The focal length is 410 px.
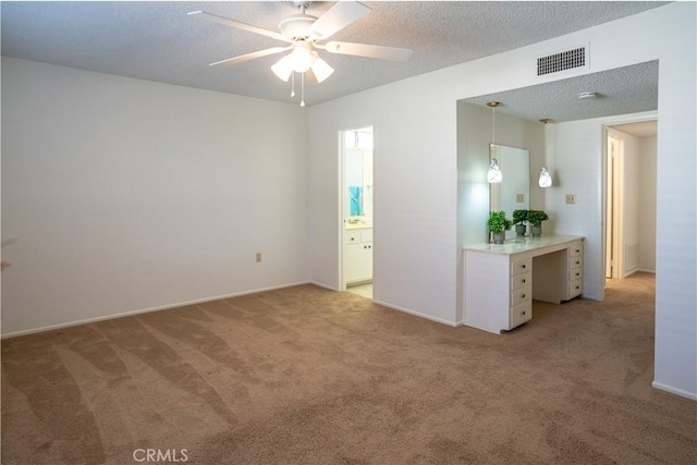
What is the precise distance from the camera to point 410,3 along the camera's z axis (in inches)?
100

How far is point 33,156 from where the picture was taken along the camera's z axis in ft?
12.1

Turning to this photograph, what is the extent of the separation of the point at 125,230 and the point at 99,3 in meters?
2.28

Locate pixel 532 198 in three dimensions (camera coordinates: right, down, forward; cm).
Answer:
(228, -42, 512)

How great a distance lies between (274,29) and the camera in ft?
9.53

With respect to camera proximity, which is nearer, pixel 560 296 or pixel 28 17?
pixel 28 17

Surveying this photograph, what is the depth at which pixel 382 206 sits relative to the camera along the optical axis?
14.9ft

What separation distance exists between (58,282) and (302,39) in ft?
10.7

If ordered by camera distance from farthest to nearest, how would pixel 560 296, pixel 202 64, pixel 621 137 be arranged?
pixel 621 137
pixel 560 296
pixel 202 64

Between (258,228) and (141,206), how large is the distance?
4.55ft

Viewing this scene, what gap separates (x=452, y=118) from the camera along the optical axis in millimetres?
3803

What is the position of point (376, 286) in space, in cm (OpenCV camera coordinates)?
(32, 62, 469)

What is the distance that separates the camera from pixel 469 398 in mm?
2541

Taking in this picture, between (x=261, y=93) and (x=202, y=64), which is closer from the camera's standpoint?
(x=202, y=64)

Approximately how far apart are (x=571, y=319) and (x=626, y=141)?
11.6ft

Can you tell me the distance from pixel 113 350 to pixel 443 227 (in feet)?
9.95

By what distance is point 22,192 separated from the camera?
11.9 ft

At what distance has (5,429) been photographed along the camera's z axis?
2203mm

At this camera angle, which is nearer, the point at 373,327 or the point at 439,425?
the point at 439,425

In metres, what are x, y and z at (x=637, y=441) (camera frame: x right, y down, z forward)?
(1.46, 1.06, 2.09)

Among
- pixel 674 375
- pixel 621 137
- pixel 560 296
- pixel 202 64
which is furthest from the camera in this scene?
pixel 621 137

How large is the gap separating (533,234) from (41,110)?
5.14m

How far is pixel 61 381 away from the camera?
2.78 m
